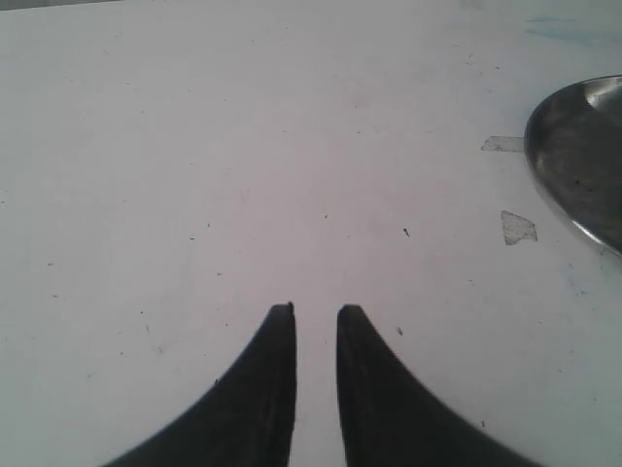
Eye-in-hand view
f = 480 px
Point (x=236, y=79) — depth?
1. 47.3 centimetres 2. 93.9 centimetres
1.
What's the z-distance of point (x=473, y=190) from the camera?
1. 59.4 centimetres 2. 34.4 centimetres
2.
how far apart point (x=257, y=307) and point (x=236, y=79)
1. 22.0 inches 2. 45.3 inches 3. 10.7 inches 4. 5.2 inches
3.
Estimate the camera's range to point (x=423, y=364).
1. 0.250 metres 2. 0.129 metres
1.
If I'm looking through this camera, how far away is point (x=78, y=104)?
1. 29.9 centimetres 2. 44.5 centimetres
2.
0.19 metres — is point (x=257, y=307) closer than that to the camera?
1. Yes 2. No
2.
